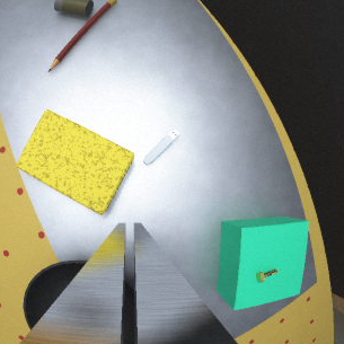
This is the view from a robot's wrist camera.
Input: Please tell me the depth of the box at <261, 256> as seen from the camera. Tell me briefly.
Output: About 0.225 m from the camera.
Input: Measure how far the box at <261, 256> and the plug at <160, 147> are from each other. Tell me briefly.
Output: It's about 0.162 m.
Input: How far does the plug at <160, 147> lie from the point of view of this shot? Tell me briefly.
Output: Its depth is about 0.255 m.
